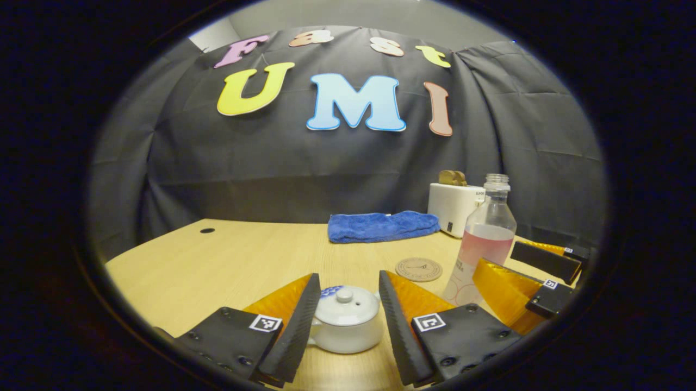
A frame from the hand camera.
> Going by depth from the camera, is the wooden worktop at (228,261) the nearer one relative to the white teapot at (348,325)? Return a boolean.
False
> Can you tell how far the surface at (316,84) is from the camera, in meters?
0.573m.
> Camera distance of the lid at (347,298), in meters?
0.125m.
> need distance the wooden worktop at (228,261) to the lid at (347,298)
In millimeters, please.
326mm.
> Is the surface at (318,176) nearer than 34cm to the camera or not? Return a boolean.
False
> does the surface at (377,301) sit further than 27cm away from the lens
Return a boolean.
False
